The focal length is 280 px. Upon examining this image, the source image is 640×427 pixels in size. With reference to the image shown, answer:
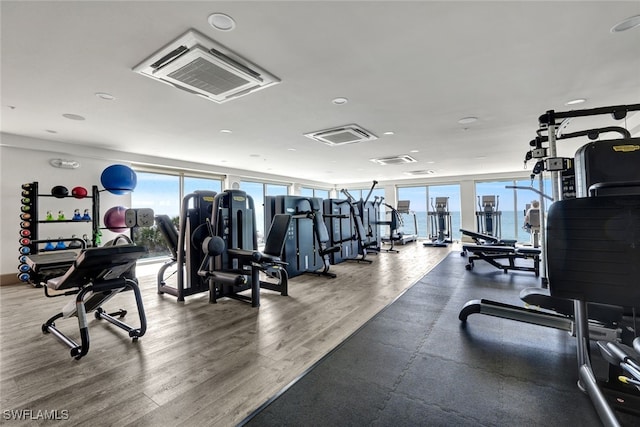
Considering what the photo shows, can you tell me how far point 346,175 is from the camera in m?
10.8

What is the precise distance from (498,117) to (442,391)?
13.5ft

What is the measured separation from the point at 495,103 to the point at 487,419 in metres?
3.72

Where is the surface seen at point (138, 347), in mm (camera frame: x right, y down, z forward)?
(-1664, 1229, 2537)

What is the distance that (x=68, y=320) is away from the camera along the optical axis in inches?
130

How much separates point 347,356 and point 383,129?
12.5 feet

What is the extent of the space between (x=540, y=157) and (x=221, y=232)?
13.0ft

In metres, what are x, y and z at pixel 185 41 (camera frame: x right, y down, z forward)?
(-1.09, -1.39, 2.24)

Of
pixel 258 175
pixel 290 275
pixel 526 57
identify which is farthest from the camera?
pixel 258 175

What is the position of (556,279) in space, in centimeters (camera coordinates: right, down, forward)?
(151, 42, 176)

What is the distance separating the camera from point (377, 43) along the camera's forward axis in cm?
237

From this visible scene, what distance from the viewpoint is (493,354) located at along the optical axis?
2328 mm

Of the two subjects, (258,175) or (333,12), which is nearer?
(333,12)

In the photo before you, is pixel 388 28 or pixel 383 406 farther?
pixel 388 28

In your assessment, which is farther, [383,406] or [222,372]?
[222,372]

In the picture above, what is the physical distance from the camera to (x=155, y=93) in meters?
3.28

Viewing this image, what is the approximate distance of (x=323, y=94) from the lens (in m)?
3.38

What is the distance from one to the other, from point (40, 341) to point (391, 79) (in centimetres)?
443

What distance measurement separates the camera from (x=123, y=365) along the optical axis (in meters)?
2.23

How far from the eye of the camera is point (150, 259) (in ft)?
23.6

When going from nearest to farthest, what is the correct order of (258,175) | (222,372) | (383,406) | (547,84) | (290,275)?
1. (383,406)
2. (222,372)
3. (547,84)
4. (290,275)
5. (258,175)

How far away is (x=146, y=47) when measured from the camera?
2365 millimetres

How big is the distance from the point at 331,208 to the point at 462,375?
4678 mm
